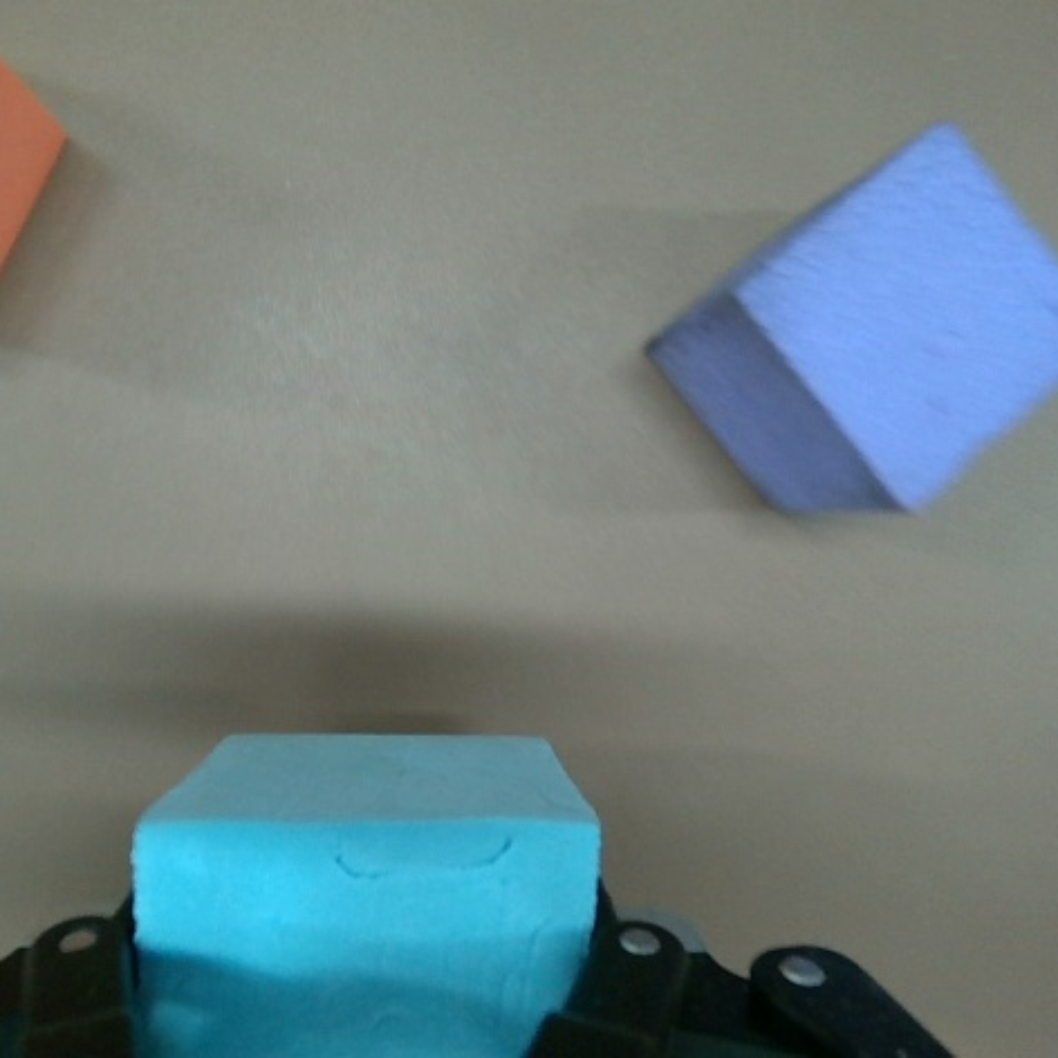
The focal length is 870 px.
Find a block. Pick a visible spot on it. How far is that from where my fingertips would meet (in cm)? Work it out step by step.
Where the fingertips would meet: at (380, 858), depth: about 16.4 cm
Block: at (908, 319), depth: about 17.5 cm
Forward = object depth - fingertip depth = 17.5 - 16.4 = 1.1 cm
Right of the fingertips: about 10.6 cm
Down from the fingertips: about -10.5 cm
Distance = sqrt(forward^2 + right^2 + down^2) = sqrt(1.1^2 + 10.6^2 + (-10.5)^2) = 15.0 cm
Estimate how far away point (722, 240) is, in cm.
23.4
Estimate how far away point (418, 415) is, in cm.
23.0
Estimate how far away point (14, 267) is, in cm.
22.3
